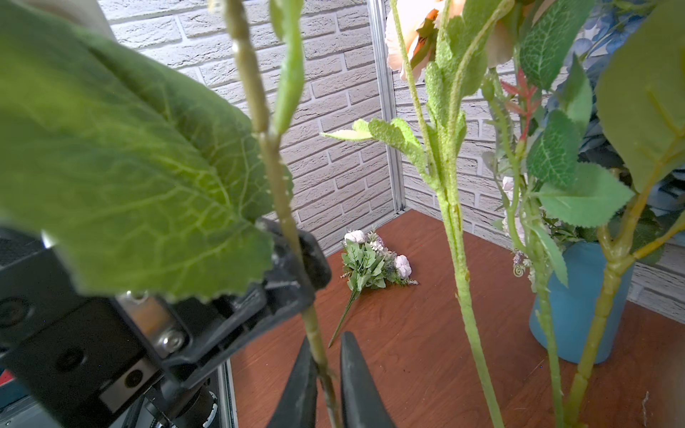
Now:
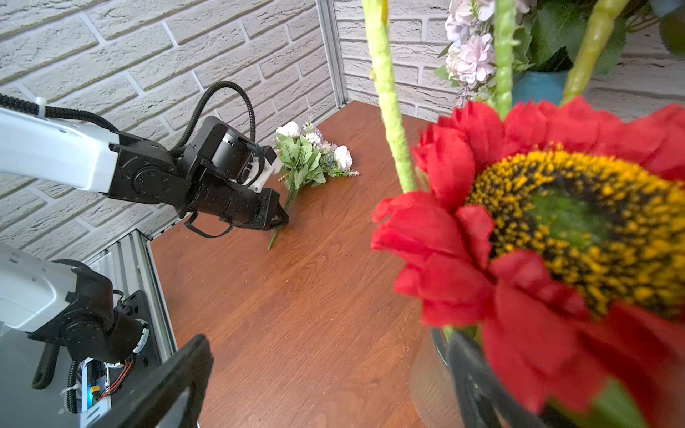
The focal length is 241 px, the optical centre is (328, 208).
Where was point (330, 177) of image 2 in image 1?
[389, 282]
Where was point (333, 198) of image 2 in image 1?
[391, 304]
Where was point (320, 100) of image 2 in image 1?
[381, 205]
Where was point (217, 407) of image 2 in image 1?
out of view
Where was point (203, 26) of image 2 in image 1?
[302, 155]
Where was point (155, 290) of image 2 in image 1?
[224, 363]
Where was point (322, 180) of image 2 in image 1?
[382, 285]
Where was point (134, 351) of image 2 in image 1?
[203, 425]
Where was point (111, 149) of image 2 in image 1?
moved
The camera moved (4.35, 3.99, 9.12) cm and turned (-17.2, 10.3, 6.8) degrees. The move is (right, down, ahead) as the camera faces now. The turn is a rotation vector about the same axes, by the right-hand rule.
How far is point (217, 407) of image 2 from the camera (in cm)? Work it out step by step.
Match in image 1: out of view, so can't triangulate
Depth ≈ 32.1 cm
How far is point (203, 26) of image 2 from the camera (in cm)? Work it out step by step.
Match in image 1: (302, 155)
Lens distortion: small, but non-square pixels can throw off triangulation
Depth ≈ 53.6 cm
